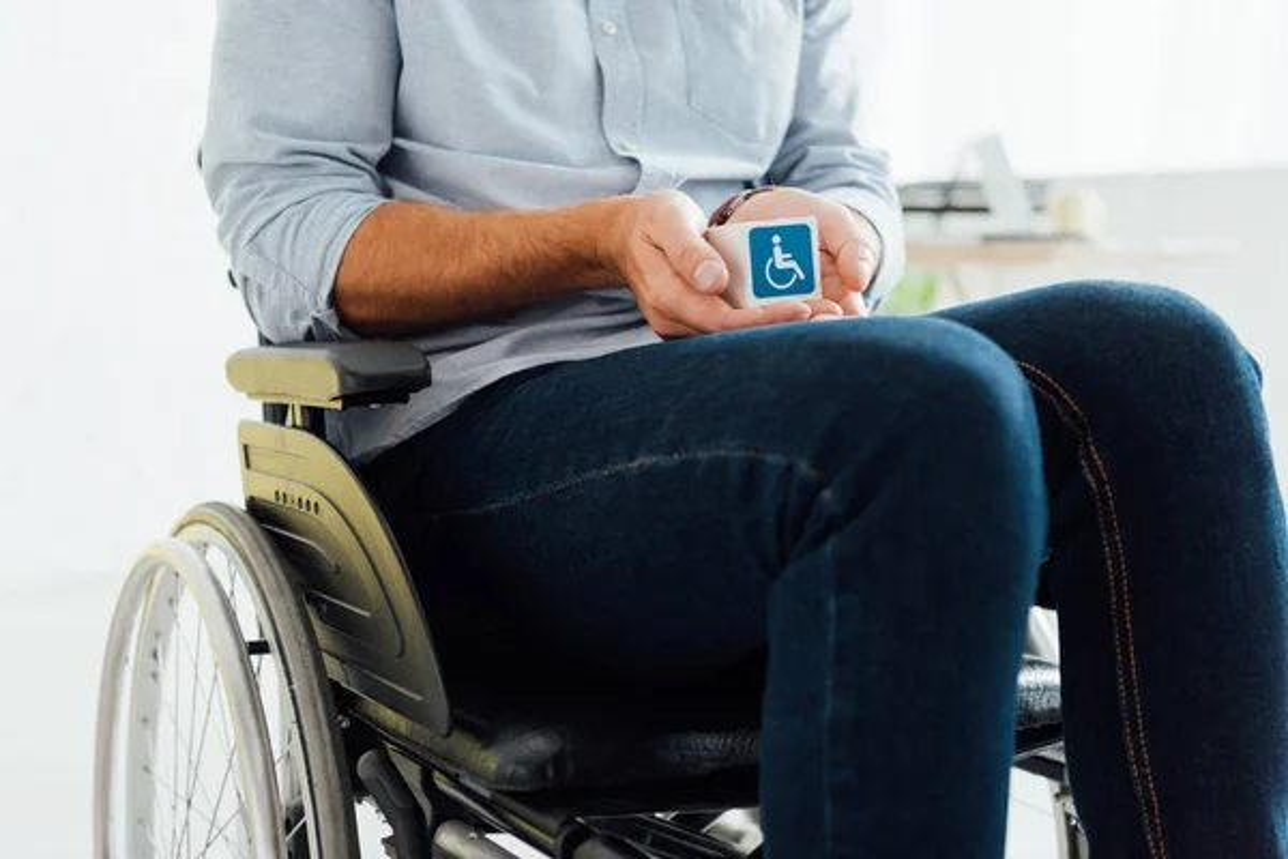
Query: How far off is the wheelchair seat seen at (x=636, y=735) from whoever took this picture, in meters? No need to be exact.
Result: ~1.61 m.
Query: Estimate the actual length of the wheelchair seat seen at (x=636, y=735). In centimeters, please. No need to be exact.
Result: ~46 cm.
